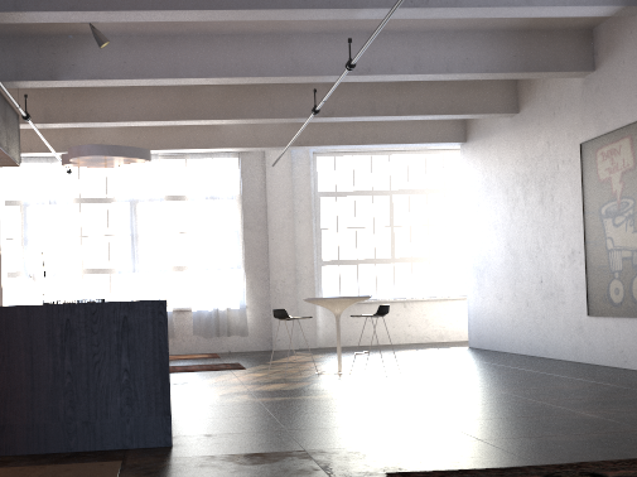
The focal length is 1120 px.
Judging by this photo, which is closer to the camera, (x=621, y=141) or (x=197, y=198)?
(x=621, y=141)

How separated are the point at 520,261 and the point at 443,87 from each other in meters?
2.75

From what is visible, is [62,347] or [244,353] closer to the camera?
[62,347]

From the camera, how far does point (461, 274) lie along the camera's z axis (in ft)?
72.0

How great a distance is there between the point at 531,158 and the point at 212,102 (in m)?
4.50

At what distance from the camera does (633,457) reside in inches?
235

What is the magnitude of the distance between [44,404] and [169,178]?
14.2m

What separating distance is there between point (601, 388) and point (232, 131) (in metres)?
9.67

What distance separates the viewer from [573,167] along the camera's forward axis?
14.0 meters

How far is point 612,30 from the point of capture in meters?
12.7

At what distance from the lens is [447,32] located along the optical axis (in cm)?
1308

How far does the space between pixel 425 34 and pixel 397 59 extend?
0.44m

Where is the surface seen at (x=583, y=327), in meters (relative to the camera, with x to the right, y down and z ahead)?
(3.28, 1.10, 13.83)

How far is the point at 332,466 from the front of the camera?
608 cm

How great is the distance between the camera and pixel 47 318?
23.5 ft

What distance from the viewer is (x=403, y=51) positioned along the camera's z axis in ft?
42.6

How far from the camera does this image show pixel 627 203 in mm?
12417

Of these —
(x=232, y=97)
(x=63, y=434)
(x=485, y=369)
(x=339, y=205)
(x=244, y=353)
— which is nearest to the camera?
(x=63, y=434)

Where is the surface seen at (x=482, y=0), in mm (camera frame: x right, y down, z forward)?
(1462, -2121, 10107)

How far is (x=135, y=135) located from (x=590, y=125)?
25.8 feet

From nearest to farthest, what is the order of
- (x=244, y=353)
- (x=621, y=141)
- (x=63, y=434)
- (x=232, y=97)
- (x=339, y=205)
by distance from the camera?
(x=63, y=434) → (x=621, y=141) → (x=232, y=97) → (x=244, y=353) → (x=339, y=205)

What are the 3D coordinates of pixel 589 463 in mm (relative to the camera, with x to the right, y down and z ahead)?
(1399, 1161, 5731)

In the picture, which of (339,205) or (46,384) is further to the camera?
(339,205)
